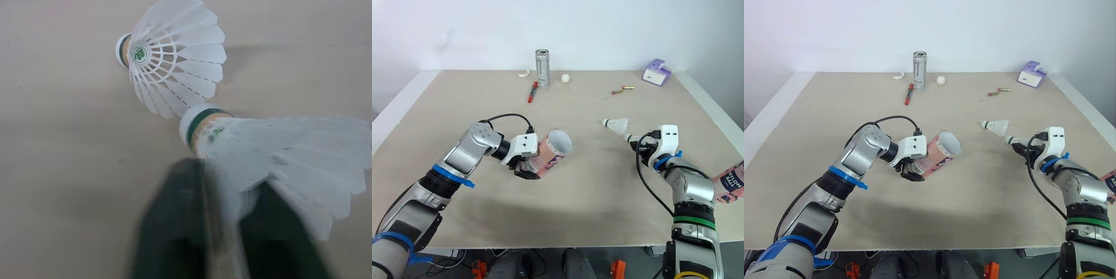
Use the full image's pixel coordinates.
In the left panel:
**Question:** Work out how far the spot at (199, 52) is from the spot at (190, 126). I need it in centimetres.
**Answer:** Approximately 5.8 centimetres.

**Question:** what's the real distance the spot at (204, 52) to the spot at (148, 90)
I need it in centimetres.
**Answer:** My estimate is 4.2 centimetres.

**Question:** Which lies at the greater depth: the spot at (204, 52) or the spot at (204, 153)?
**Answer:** The spot at (204, 52) is further.

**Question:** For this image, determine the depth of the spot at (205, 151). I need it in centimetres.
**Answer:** About 10.3 centimetres from the camera.

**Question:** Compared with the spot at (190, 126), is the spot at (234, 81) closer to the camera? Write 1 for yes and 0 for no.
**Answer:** 0

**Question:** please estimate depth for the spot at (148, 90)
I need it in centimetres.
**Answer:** Looks like 15.3 centimetres.

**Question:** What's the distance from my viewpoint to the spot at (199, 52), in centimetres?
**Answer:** Approximately 15.3 centimetres.

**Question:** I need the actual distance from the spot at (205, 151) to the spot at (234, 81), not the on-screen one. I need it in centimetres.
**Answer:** 8.4 centimetres

